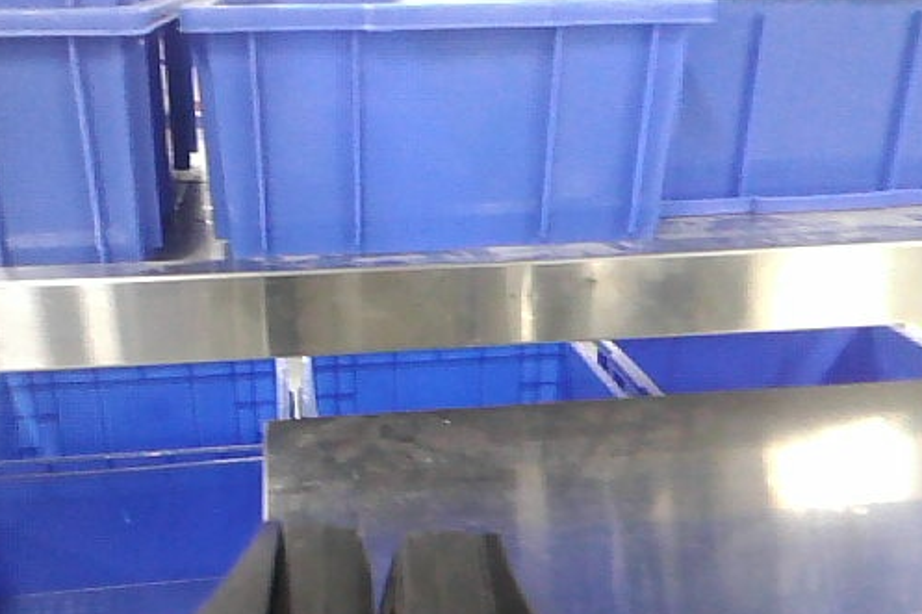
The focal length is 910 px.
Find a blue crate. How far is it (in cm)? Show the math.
Position in the image: (379, 123)
Opposite edges: (207, 128), (674, 109)
Size in the image = sqrt((674 - 207)^2 + (128 - 109)^2) = 467 px
Real size ≈ 32.6 cm
Distance = focal length * real size / size in the image = 910 * 32.6 / 467 = 63.5 cm
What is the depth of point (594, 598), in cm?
43.7
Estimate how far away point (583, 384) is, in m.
1.20
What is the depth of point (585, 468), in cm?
54.9
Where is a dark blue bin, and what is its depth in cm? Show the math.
Position in the image: (531, 373)
Opposite edges: (313, 386), (597, 369)
Size in the image = sqrt((597 - 313)^2 + (386 - 369)^2) = 285 px
Real size ≈ 41.8 cm
Distance = focal length * real size / size in the image = 910 * 41.8 / 285 = 133.5 cm
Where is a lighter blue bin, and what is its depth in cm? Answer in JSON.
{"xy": [824, 104], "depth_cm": 75.0}
